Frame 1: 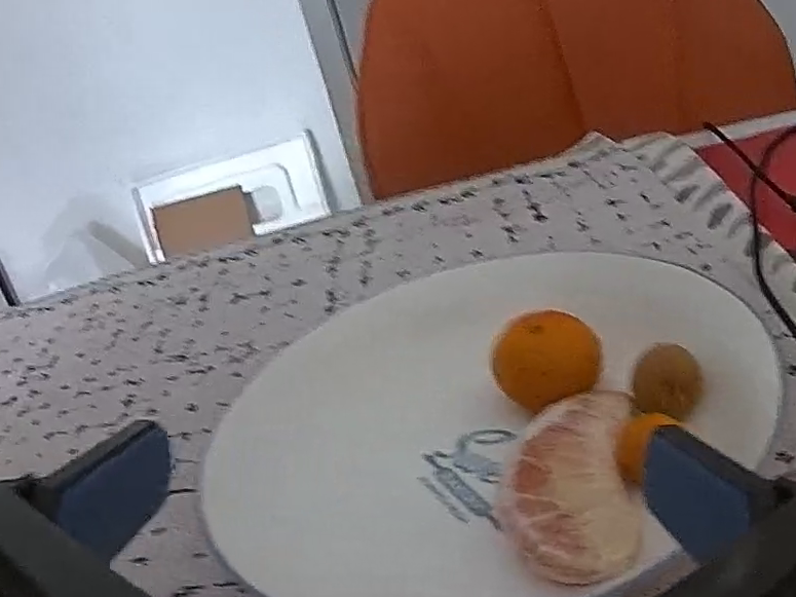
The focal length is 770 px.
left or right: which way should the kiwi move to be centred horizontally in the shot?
left

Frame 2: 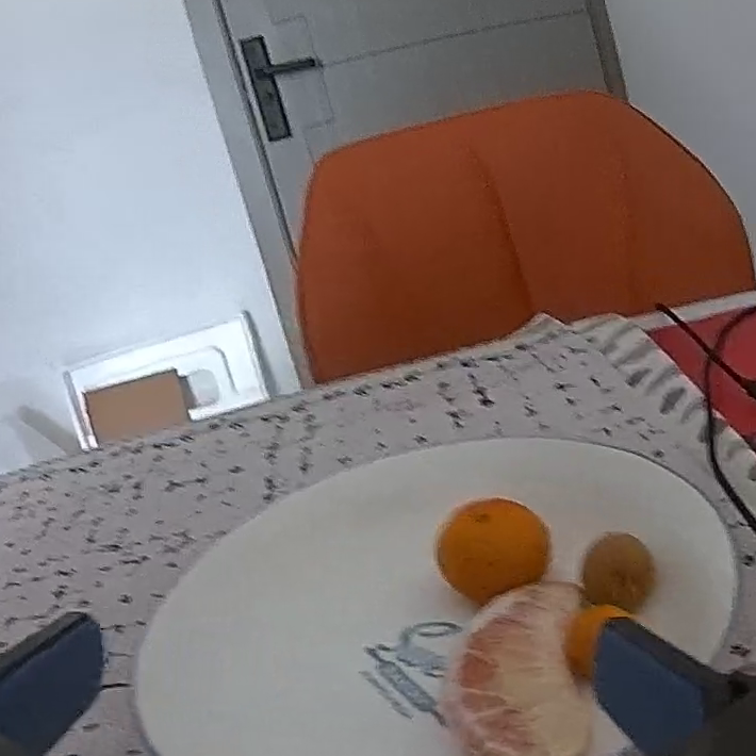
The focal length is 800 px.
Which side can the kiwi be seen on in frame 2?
right

